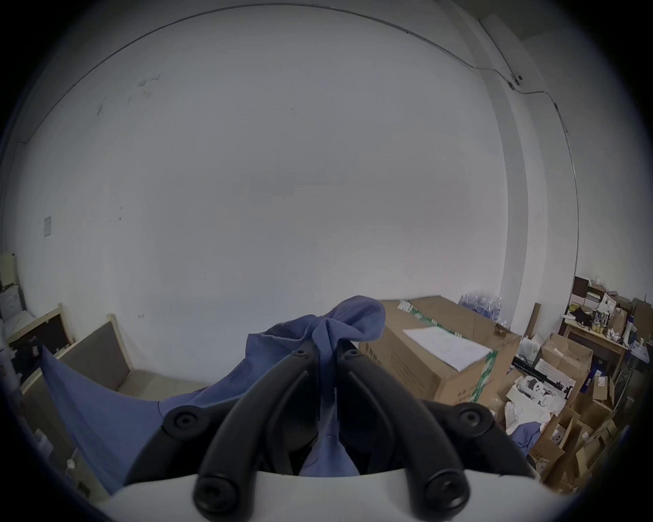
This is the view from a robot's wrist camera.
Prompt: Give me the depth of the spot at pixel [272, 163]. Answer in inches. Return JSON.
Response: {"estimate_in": 31.2}

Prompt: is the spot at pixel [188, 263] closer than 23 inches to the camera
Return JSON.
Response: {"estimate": false}

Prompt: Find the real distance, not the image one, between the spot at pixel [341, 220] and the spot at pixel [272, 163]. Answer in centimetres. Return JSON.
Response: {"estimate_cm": 42.0}

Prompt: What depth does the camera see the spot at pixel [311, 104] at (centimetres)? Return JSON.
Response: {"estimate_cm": 77.5}

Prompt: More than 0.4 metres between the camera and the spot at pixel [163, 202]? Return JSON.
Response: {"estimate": true}

